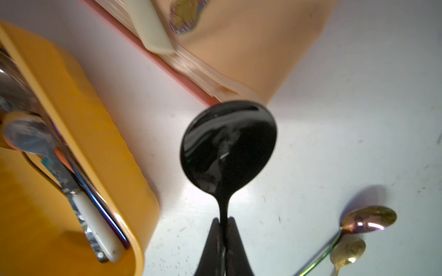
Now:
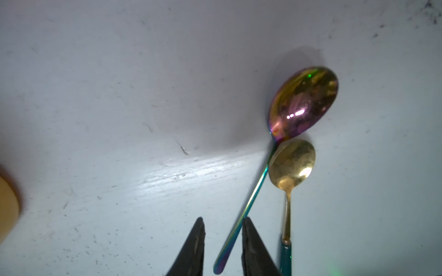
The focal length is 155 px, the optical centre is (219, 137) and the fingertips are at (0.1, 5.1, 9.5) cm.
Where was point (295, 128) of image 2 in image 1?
[361, 233]
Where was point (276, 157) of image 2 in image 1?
[339, 245]
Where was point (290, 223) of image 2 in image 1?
out of view
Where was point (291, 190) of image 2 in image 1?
[340, 267]
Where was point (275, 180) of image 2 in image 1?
[332, 258]
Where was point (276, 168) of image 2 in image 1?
[336, 251]
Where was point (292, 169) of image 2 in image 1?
[346, 254]
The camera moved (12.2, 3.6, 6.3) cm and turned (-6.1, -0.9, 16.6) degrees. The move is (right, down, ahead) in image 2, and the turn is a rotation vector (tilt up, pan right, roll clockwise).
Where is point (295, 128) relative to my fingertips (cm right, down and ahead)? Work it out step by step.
Same point in image 1: (361, 233)
Lens distortion: small
With the camera's turn undone = (361, 233) rotated by (6.1, 0.9, -16.6) degrees = (378, 171)
Shift in x = 378 - 295 = 83 px
Pixels from centre = 378 - 219 = 159 px
Depth = (focal length * move right - pixels from centre * move ahead) / shift = (155 * 12.2 - 159 * 6.3) / 83 = (1891 - 1001.7) / 83 = 889.3 / 83 = 10.7 cm
Right of the camera = (x - centre x) * depth / focal length = (295 - 219) * 10.7 / 155 = 5.2 cm
Down from the camera = (y - centre y) * depth / focal length = (128 - 137) * 10.7 / 155 = -0.6 cm
Offset = (right, down, depth) - fingertips = (5.2, -0.6, 10.7) - (0.1, 5.1, 9.5) = (5.1, -5.7, 1.2) cm
Would the fingertips close on that exact spot? no
